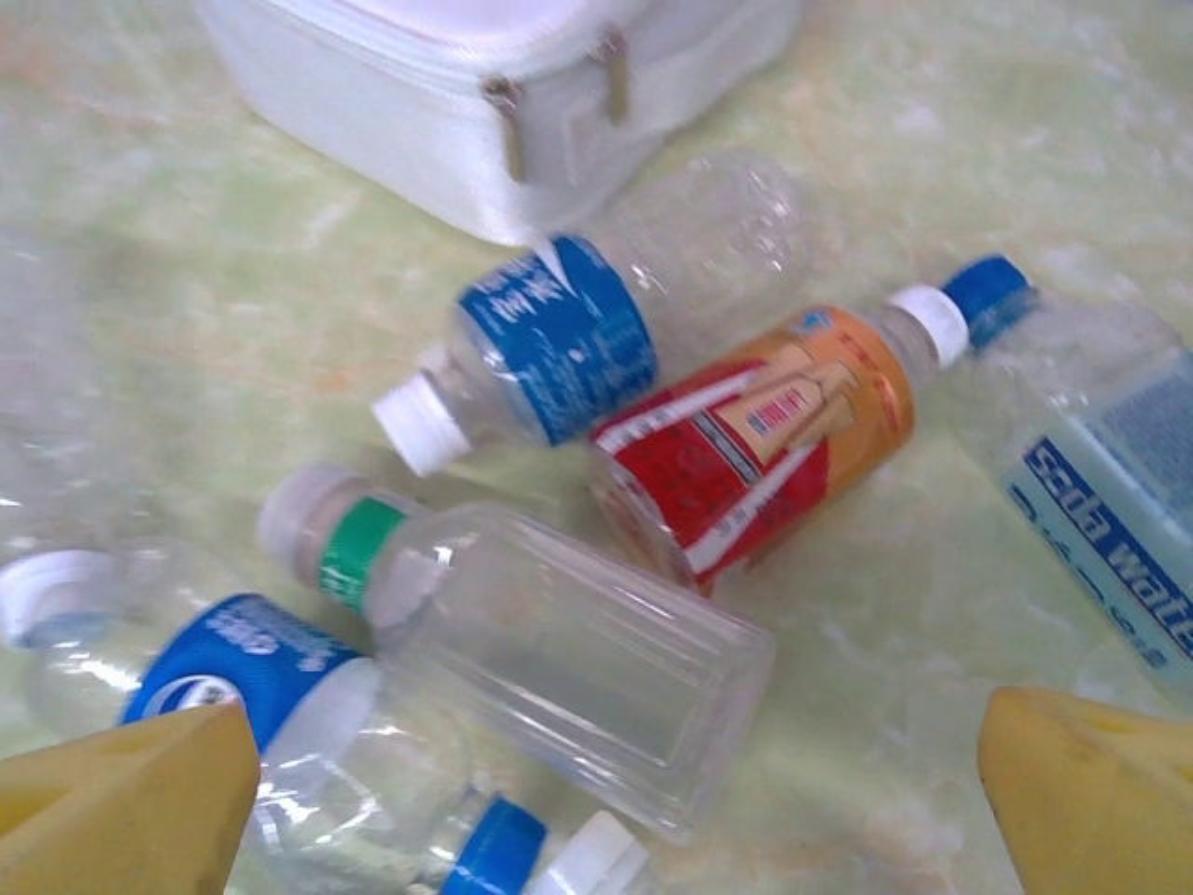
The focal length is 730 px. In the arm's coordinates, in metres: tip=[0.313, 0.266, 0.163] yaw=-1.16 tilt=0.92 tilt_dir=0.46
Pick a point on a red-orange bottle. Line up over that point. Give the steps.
Red-orange bottle: at (754, 439)
Spot straight below the gripper: (643, 775)
Gap right in the image ≈ 0.035 m
Gap up in the image ≈ 0.088 m
Image right, in the arm's axes = (cos(yaw), sin(yaw)) = (cos(-1.16), sin(-1.16)) = (0.399, -0.917)
Image up, in the arm's axes = (-sin(yaw), cos(yaw)) = (0.917, 0.399)
Move = gap right × image right + gap up × image up = 0.035 × (0.399, -0.917) + 0.088 × (0.917, 0.399) = (0.095, 0.003) m
New position = tip + move = (0.313, 0.266) + (0.095, 0.003) = (0.408, 0.269) m
Distance to move = √(0.095² + 0.003²) = 0.095 m
Already lined up (within 0.02 m)? 0.095 ≥ 0.02, so no
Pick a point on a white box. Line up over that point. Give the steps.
White box: at (504, 75)
Spot straight below the gripper: (643, 775)
Gap right in the image ≈ -0.035 m
Gap up in the image ≈ 0.210 m
Image right, in the arm's axes = (cos(yaw), sin(yaw)) = (cos(-1.16), sin(-1.16)) = (0.399, -0.917)
Image up, in the arm's axes = (-sin(yaw), cos(yaw)) = (0.917, 0.399)
Move = gap right × image right + gap up × image up = -0.035 × (0.399, -0.917) + 0.210 × (0.917, 0.399) = (0.179, 0.116) m
New position = tip + move = (0.313, 0.266) + (0.179, 0.116) = (0.492, 0.382) m
Distance to move = √(0.179² + 0.116²) = 0.213 m
Already lined up (within 0.02 m)? 0.213 ≥ 0.02, so no
